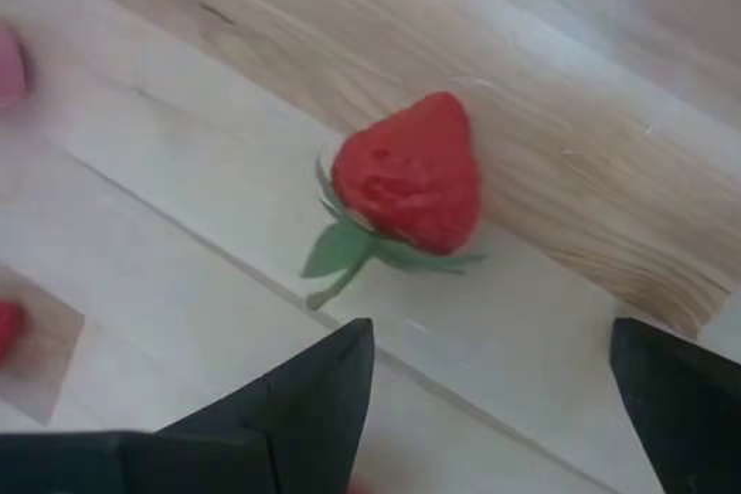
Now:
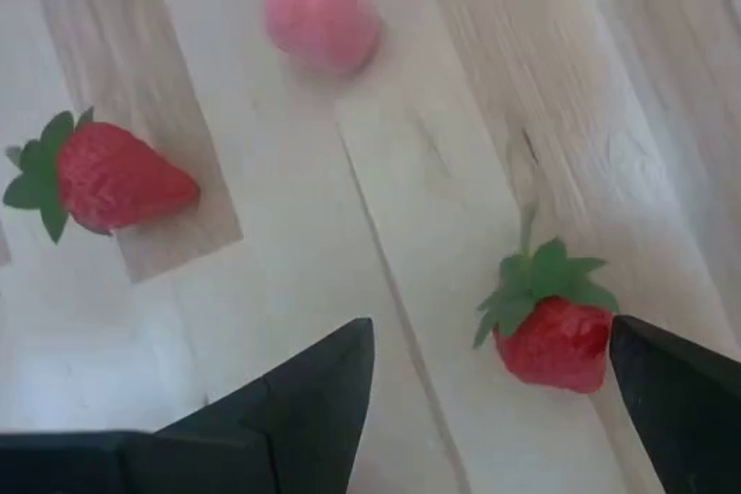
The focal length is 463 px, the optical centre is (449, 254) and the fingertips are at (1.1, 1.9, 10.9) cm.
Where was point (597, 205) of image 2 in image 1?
[347, 27]
